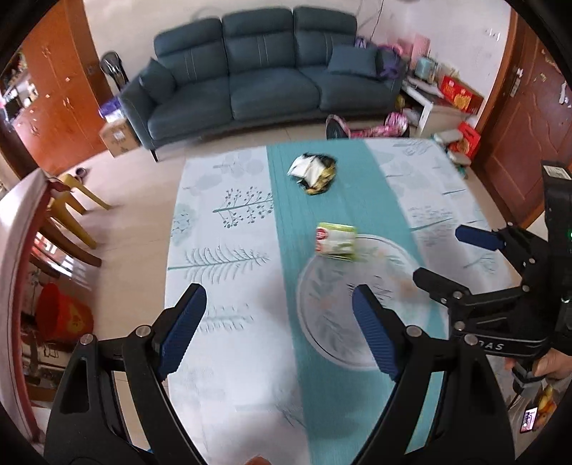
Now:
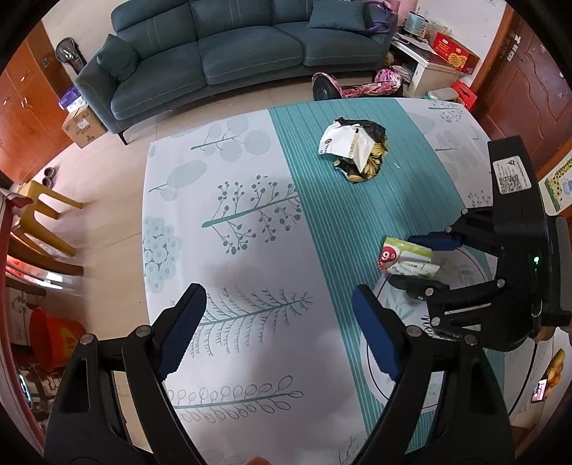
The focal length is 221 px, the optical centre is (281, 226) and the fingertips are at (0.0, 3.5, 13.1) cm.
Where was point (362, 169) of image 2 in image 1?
[312, 184]
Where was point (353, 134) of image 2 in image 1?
[309, 162]
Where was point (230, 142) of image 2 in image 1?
[237, 165]
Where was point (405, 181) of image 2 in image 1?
[350, 195]
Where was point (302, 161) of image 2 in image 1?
[280, 180]
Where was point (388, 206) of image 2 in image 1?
[331, 209]
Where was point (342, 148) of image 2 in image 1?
[300, 171]
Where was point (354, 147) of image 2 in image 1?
[307, 171]
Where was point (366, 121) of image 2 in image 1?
[321, 154]
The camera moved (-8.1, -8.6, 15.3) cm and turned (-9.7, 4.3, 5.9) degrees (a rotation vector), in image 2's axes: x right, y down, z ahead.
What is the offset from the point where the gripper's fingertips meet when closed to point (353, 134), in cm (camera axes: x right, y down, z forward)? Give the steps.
In image 1: (309, 162)
Lens distortion: too large to triangulate
Depth ≈ 24.7 cm
Right of the camera ≈ 9.0 cm
Down from the camera ≈ -11.4 cm
Offset = (right, down, depth) − fingertips = (9.0, -11.4, 24.7) − (0.0, 3.5, 13.1) = (9.0, -14.9, 11.6) cm
Between the fingers? no
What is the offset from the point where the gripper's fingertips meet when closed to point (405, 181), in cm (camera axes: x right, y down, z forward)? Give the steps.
In image 1: (350, 195)
Lens distortion: too large to triangulate
Depth ≈ 28.5 cm
Right of the camera ≈ 18.4 cm
Down from the camera ≈ -6.7 cm
Offset = (right, down, depth) − fingertips = (18.4, -6.7, 28.5) − (0.0, 3.5, 13.1) = (18.4, -10.2, 15.4) cm
Between the fingers? no
